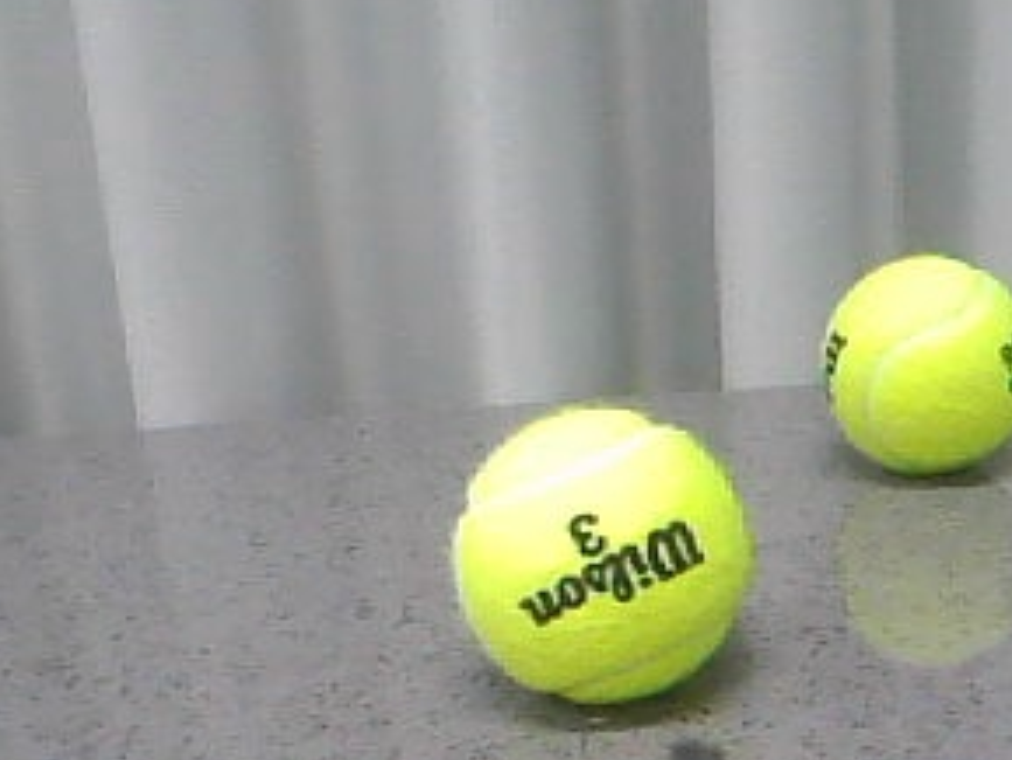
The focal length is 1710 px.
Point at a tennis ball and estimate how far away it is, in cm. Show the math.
Location: (600, 534)
Edge pixels: (560, 696), (644, 418)
Apparent size = sqrt((644 - 560)^2 + (696 - 418)^2) = 290 px
Actual size ≈ 6.5 cm
Depth = focal length * actual size / apparent size = 1710 * 6.5 / 290 = 38.3 cm
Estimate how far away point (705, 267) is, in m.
0.669
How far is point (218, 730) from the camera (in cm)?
39.7
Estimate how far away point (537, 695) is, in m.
0.403
